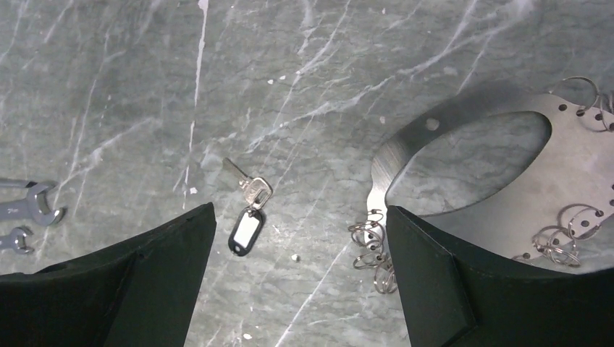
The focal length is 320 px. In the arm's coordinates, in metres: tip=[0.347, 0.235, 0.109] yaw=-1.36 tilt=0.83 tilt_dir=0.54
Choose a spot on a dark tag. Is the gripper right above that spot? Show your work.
Dark tag: at (250, 220)
Spot straight below the gripper: (348, 185)
Offset right in the image ~ -0.084 m
Offset up in the image ~ -0.033 m
Image right, in the arm's axes = (cos(yaw), sin(yaw)) = (cos(-1.36), sin(-1.36)) = (0.209, -0.978)
Image up, in the arm's axes = (-sin(yaw), cos(yaw)) = (0.978, 0.209)
Move = offset right * image right + offset up * image up = -0.084 * (0.209, -0.978) + (-0.033) * (0.978, 0.209) = (-0.050, 0.075) m
Goal = tip + move = (0.347, 0.235) + (-0.050, 0.075) = (0.297, 0.310) m
Length of the move = sqrt((-0.050)**2 + 0.075**2) = 0.090 m
Lined up (within 0.02 m)? 0.090 >= 0.02, so no
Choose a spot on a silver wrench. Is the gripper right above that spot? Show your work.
Silver wrench: at (30, 207)
Spot straight below the gripper: (348, 185)
Offset right in the image ~ -0.360 m
Offset up in the image ~ -0.039 m
Image right, in the arm's axes = (cos(yaw), sin(yaw)) = (cos(-1.36), sin(-1.36)) = (0.209, -0.978)
Image up, in the arm's axes = (-sin(yaw), cos(yaw)) = (0.978, 0.209)
Move = offset right * image right + offset up * image up = -0.360 * (0.209, -0.978) + (-0.039) * (0.978, 0.209) = (-0.113, 0.344) m
Goal = tip + move = (0.347, 0.235) + (-0.113, 0.344) = (0.234, 0.579) m
Length of the move = sqrt((-0.113)**2 + 0.344**2) = 0.362 m
Lined up (within 0.02 m)? 0.362 >= 0.02, so no
